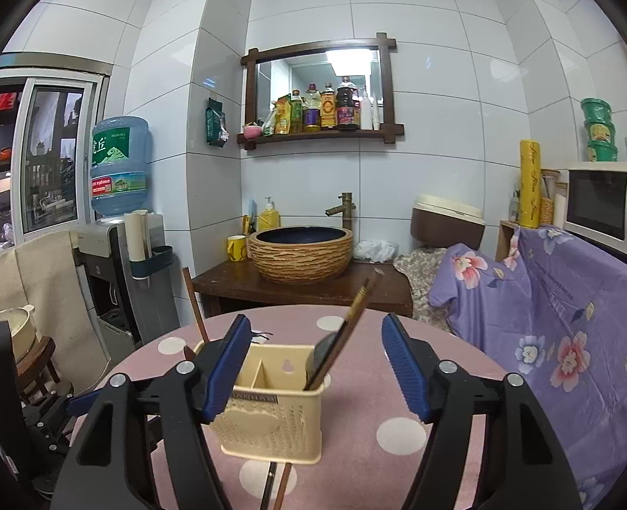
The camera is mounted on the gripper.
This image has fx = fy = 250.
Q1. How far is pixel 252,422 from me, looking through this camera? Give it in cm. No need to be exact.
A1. 21 centimeters.

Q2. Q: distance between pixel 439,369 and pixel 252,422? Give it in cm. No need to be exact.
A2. 21 centimeters.

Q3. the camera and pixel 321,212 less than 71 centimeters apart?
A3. No.

